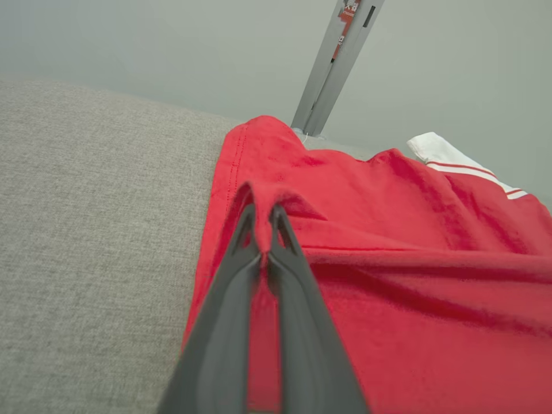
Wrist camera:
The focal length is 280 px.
If I'm looking through this camera, how far away is the grey post in cm? It may not be in the frame, in which case answer "not visible".
56 cm
